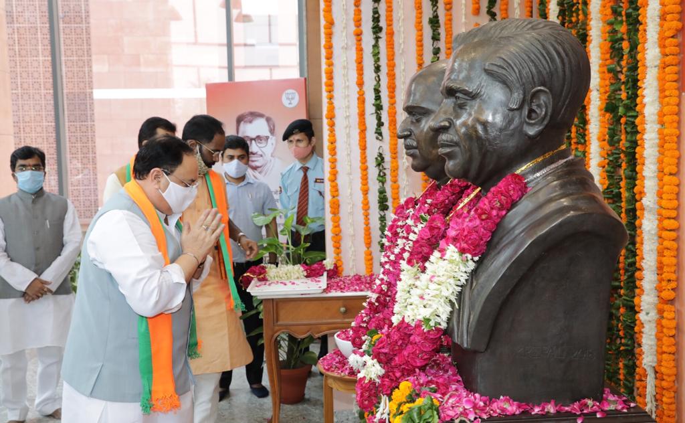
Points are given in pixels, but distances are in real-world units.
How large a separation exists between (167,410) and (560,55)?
1857mm

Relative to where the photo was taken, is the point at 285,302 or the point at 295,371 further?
the point at 295,371

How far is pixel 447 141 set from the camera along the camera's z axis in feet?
4.97

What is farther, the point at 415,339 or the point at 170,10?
the point at 170,10

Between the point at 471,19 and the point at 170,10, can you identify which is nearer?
the point at 471,19

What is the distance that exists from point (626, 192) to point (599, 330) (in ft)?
4.46

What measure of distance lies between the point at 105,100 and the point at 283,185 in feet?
10.4

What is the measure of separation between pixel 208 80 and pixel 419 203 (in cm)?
578

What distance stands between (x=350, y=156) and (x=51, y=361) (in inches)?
103

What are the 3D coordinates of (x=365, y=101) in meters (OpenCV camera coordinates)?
(0.16, -0.74, 4.04)

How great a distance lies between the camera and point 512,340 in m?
1.47

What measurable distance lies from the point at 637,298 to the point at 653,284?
4.2 inches

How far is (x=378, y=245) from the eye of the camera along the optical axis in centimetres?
415

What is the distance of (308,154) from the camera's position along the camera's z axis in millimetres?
5277

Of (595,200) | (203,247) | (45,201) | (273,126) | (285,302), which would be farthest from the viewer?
(273,126)

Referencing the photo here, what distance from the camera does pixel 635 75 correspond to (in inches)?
101

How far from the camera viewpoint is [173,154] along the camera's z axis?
2.40 meters

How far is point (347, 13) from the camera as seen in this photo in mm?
3963

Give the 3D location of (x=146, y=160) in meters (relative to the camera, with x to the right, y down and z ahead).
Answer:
(-0.78, -0.20, 2.38)

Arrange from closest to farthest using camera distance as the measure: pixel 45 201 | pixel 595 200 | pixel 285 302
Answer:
pixel 595 200, pixel 285 302, pixel 45 201

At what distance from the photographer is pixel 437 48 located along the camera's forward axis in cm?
387

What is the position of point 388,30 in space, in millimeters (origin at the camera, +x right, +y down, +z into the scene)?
(306, -1191, 3922)

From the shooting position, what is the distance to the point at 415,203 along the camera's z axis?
7.74 ft
